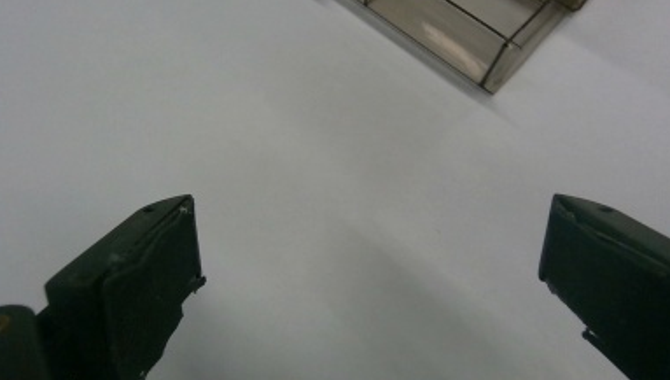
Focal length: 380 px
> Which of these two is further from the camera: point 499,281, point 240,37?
point 240,37
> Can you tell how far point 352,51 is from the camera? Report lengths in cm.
18.5
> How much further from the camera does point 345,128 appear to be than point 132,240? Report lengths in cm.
9.9
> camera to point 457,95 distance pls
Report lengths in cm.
17.7
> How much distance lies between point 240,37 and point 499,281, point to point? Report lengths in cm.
16.1
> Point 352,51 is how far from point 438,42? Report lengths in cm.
4.2
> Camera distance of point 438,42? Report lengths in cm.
18.5
